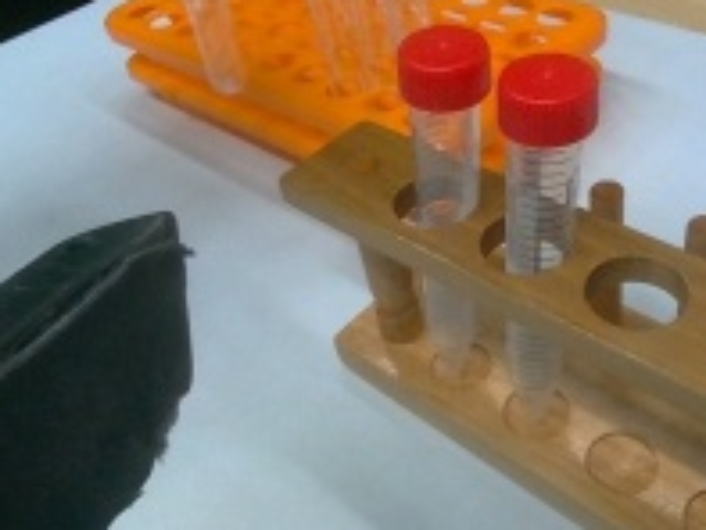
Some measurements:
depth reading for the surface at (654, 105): 35.1 centimetres
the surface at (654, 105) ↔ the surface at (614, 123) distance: 2.4 centimetres
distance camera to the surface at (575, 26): 32.3 centimetres
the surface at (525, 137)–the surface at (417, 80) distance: 2.9 centimetres
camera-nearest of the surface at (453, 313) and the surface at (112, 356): the surface at (112, 356)
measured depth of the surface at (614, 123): 34.7 centimetres
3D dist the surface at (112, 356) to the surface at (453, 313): 15.7 centimetres
